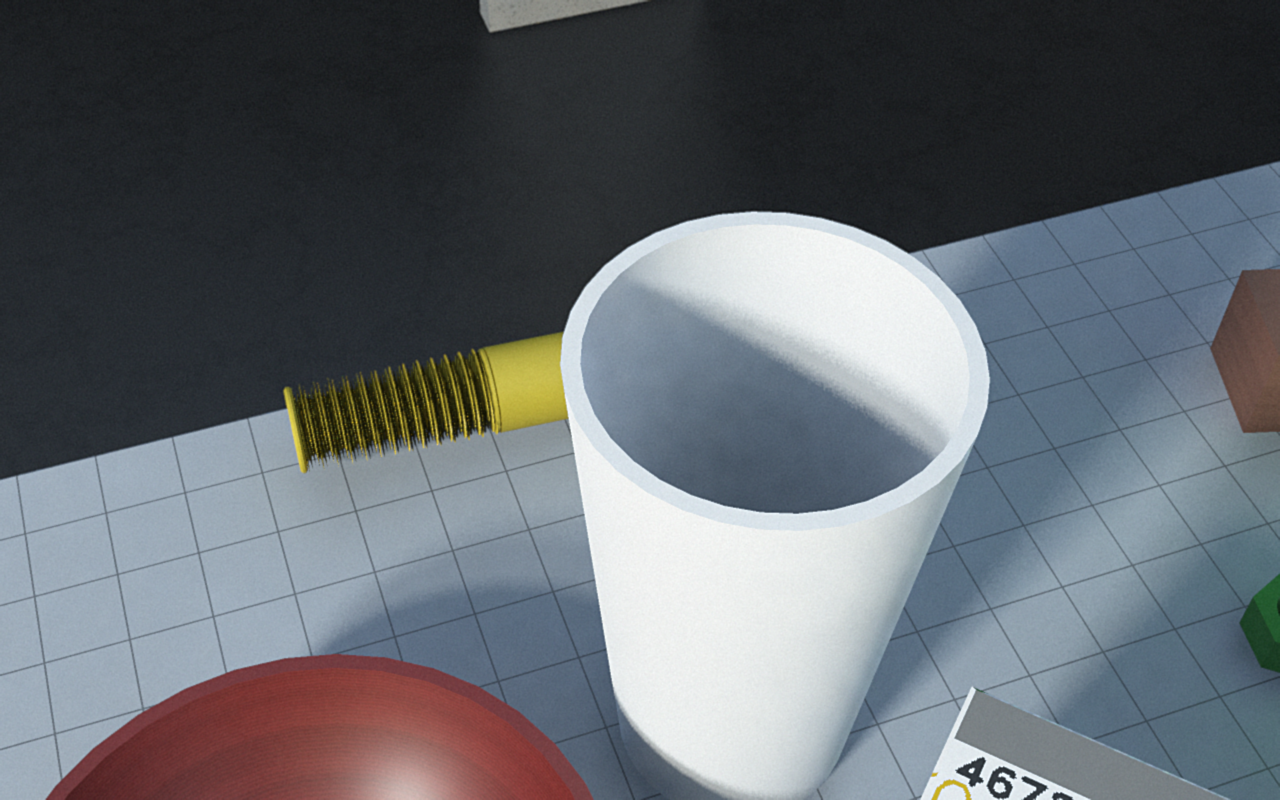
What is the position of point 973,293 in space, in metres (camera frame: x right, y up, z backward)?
(0.083, 0.027, -0.416)

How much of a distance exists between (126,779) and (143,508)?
0.085m

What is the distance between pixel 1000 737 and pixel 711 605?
0.158 ft

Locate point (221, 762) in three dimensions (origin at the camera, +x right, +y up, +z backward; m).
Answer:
(-0.077, -0.067, -0.308)

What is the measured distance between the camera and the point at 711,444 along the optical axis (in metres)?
0.309

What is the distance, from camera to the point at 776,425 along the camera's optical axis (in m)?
0.306

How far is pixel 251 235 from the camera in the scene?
1592 mm

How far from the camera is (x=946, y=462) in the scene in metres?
0.243

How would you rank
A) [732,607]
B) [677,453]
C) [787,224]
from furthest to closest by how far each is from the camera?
[677,453] > [787,224] > [732,607]

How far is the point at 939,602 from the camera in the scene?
0.355 m

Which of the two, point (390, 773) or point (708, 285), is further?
point (390, 773)

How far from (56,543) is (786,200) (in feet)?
4.348

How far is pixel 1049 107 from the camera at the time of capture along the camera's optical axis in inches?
68.49

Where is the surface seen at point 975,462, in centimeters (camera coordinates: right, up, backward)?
(7.7, -1.4, -38.1)

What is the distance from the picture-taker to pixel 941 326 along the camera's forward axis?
265 mm

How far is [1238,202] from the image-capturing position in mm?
440

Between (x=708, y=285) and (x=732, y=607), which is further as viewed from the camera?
(x=708, y=285)

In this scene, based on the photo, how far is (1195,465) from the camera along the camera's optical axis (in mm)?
381

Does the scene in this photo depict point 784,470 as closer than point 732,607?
No

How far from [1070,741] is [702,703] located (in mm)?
63

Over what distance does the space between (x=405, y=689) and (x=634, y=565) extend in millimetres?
70

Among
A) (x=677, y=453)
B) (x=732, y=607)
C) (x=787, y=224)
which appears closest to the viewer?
(x=732, y=607)

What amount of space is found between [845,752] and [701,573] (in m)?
0.100
